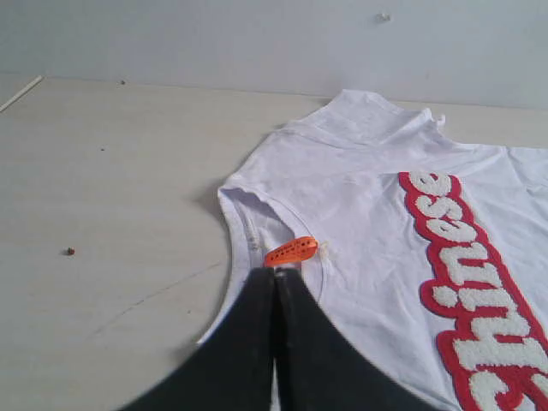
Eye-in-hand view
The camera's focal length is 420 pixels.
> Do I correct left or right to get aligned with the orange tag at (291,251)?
right
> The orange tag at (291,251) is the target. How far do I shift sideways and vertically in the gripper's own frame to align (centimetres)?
right: 1.4 cm, down: 10.4 cm
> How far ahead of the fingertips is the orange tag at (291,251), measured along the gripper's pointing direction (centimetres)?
21.2 cm
